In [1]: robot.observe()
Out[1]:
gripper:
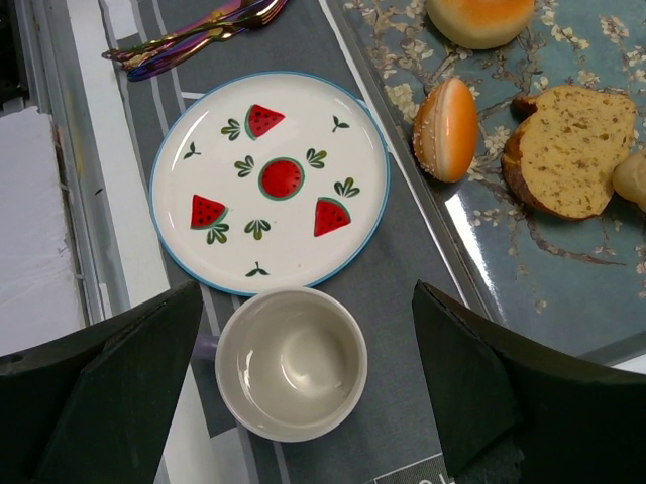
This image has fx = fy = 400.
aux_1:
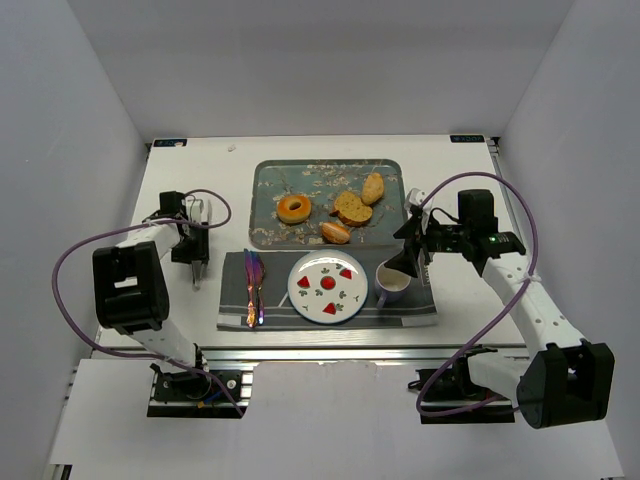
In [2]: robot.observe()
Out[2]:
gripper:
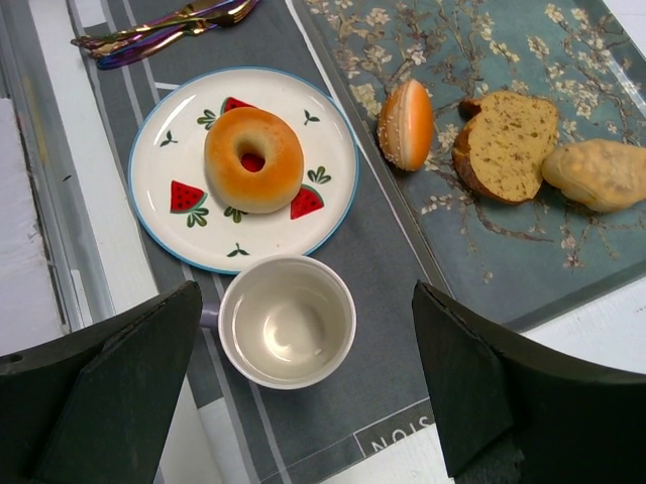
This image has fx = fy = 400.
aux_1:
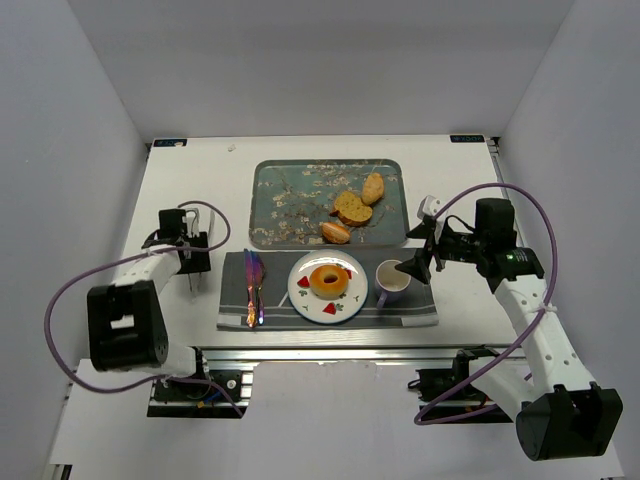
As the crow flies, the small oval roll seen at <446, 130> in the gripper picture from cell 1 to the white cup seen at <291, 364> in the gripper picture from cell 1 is 20.9cm.
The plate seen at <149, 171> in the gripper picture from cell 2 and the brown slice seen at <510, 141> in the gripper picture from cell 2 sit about 33.0cm from each other.
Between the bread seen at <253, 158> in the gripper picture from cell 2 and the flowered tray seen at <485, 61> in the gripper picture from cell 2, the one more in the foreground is the bread.
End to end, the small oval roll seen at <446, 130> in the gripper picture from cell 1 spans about 7.9cm.
